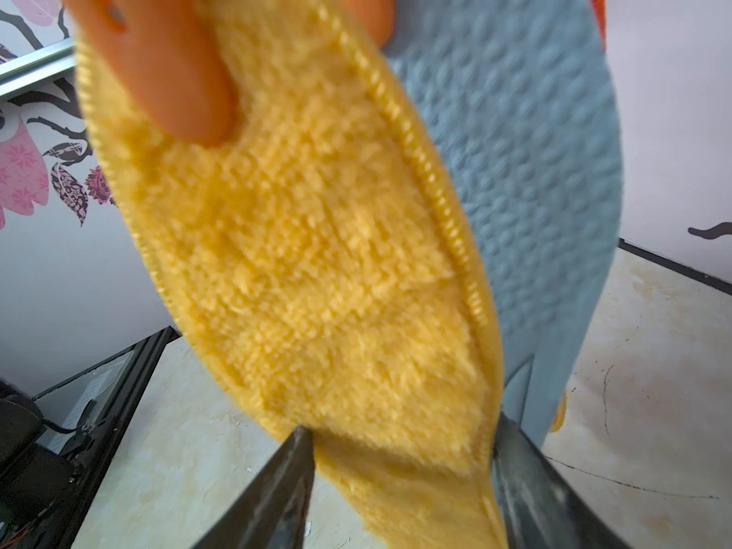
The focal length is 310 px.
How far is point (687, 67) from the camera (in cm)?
29.4
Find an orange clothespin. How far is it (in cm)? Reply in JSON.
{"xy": [150, 37], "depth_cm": 4.5}
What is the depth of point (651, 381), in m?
0.261
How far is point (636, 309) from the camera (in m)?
0.318
